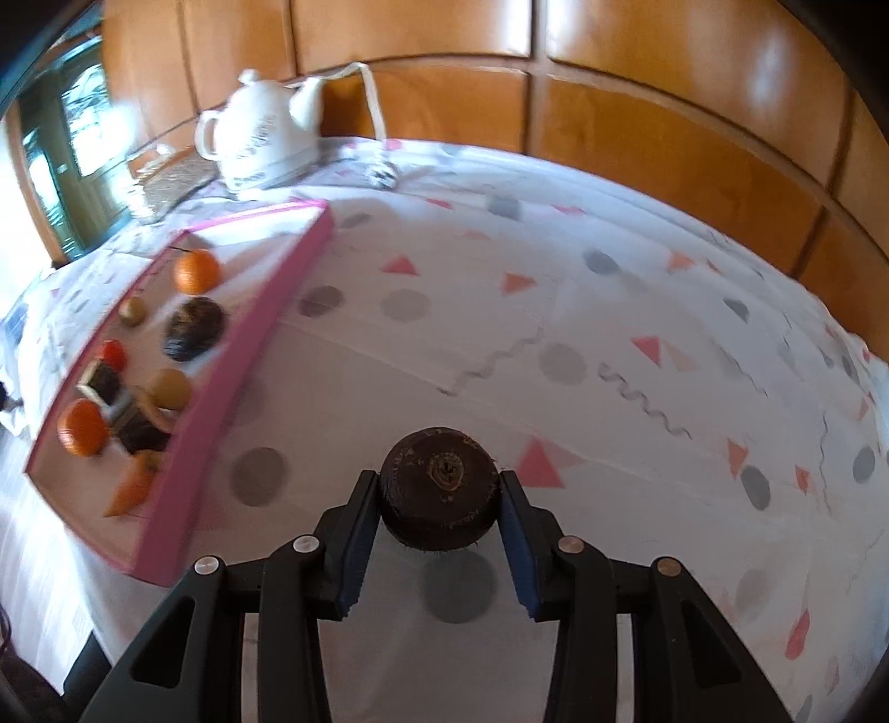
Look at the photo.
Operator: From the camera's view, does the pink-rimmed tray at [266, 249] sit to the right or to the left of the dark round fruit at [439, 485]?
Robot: left
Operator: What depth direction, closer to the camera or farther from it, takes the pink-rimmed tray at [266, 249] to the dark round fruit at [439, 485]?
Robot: closer
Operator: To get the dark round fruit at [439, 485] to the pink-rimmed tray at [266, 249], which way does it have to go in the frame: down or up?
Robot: up
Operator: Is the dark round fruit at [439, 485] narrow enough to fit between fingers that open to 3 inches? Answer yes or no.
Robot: Yes
